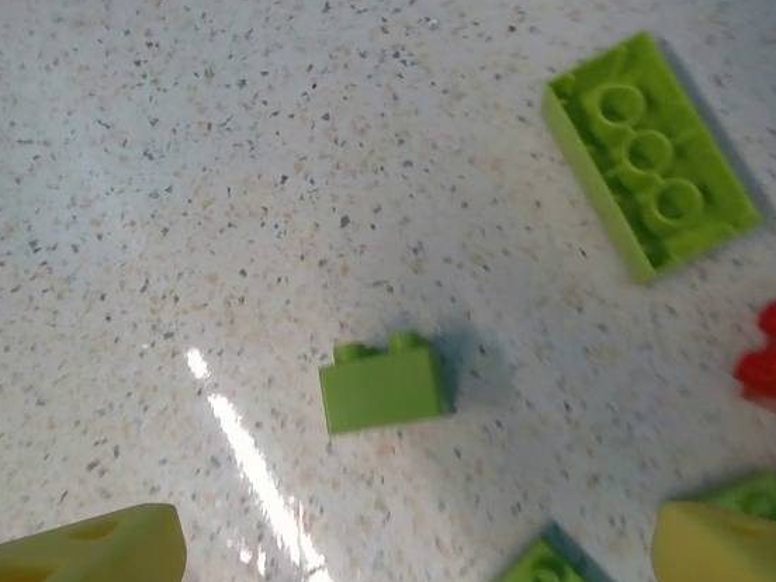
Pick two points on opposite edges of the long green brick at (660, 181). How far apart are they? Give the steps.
Physical size ≈ 6.4 cm
Edge pixels: (591, 58), (702, 255)
Size in the image = √((702 − 591)² + (255 − 58)²) = 226 px
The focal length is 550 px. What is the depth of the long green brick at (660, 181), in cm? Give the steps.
Distance = focal length × physical size / size in the image = 550 × 6.4 / 226 = 15.6 cm
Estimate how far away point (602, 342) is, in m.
0.169
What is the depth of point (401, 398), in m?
0.148
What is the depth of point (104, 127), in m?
0.208
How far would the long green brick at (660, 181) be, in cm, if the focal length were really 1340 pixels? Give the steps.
Distance = focal length × physical size / size in the image = 1340 × 6.4 / 226 = 37.9 cm
